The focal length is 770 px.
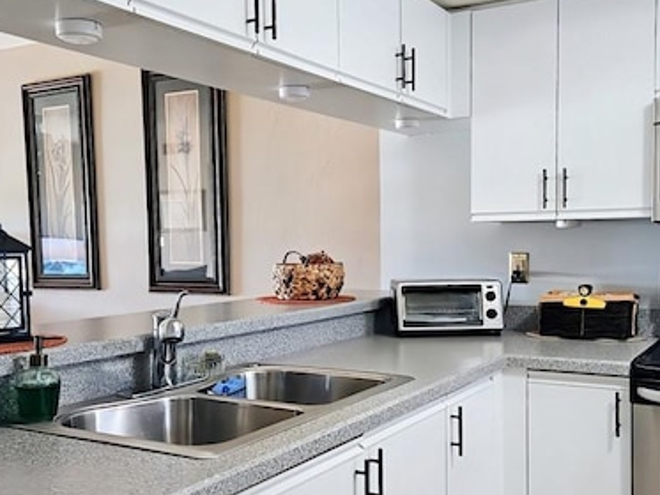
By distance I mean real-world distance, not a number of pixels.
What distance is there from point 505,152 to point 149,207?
2402 mm

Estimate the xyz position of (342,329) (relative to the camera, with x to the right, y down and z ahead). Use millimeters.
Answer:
(47, 310, 2887)

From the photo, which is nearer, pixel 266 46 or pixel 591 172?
pixel 266 46

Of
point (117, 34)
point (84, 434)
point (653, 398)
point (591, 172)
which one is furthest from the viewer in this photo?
point (591, 172)

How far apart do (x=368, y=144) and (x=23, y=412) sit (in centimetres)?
247

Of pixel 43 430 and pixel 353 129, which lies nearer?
pixel 43 430

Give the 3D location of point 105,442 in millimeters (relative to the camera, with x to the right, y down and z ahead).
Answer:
(-431, 376, 1478)

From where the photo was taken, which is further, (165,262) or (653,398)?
(165,262)

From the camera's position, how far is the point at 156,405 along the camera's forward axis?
73.7 inches

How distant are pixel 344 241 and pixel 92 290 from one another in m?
1.89

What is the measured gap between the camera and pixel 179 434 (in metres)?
1.90

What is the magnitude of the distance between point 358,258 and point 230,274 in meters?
0.84

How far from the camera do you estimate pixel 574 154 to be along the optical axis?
9.12 feet

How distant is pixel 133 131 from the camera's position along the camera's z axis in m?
4.72

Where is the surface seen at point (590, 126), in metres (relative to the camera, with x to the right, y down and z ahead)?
(0.92, -0.43, 2.75)

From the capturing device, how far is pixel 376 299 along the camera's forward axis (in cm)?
309

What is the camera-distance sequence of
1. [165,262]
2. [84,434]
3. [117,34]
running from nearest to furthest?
[84,434] < [117,34] < [165,262]

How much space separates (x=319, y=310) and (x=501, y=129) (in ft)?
3.21

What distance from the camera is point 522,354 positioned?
253 centimetres

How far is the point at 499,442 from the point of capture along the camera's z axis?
8.26ft

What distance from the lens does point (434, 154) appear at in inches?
134

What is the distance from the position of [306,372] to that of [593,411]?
36.4 inches

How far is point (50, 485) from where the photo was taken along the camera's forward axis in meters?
1.23
